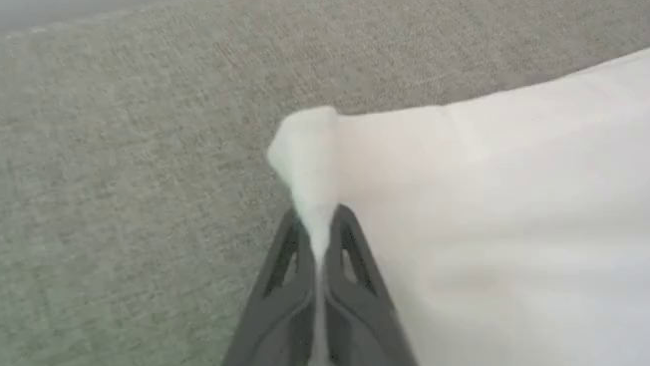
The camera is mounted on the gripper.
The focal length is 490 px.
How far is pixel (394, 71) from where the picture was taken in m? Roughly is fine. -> 0.15 m
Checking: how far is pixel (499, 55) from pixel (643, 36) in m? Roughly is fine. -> 0.07 m
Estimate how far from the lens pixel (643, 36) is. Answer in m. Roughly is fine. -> 0.18 m
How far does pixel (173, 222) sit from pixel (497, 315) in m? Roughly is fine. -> 0.08 m
